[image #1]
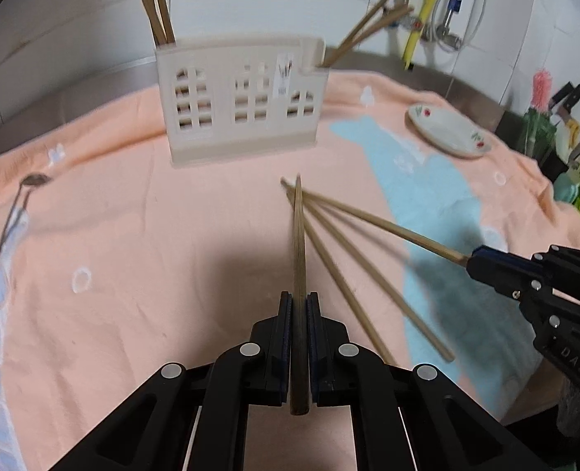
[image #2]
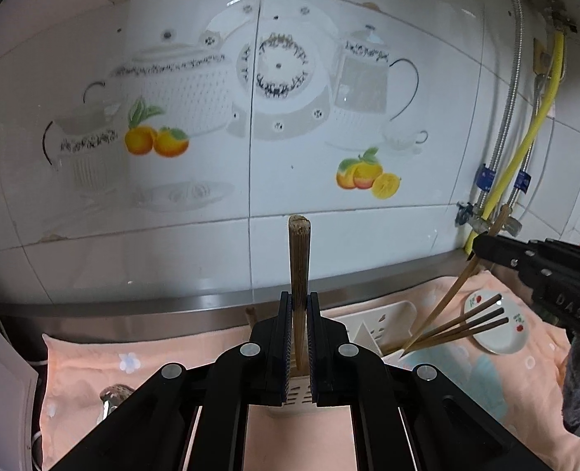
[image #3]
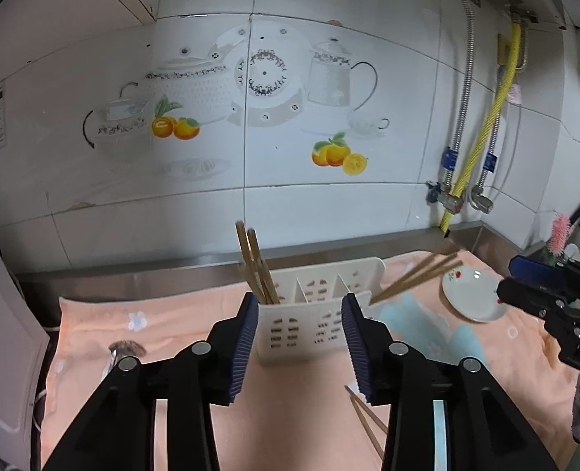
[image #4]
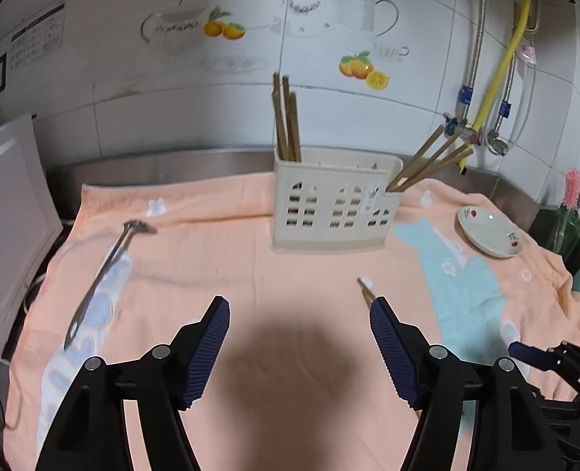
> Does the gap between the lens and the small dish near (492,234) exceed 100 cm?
no
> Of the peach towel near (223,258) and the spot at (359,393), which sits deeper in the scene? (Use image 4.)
the peach towel near (223,258)
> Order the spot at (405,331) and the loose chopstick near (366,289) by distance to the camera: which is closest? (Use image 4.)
the spot at (405,331)
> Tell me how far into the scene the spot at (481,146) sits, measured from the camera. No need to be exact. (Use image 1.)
38 cm
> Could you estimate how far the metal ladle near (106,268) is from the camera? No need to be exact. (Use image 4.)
29 cm
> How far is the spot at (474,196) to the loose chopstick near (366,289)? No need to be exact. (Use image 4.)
44 cm
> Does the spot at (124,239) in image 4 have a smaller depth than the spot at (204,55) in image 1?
no
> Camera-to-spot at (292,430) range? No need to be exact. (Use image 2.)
27 cm
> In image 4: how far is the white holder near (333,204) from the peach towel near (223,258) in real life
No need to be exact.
17 cm
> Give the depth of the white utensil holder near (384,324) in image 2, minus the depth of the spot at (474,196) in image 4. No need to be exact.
-21 cm
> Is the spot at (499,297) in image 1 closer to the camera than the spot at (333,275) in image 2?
yes
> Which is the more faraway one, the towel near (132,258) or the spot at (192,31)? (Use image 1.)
the spot at (192,31)
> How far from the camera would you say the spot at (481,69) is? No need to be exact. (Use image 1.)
39 cm
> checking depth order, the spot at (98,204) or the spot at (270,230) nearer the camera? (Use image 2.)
the spot at (98,204)
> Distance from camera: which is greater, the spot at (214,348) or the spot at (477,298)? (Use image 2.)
the spot at (477,298)
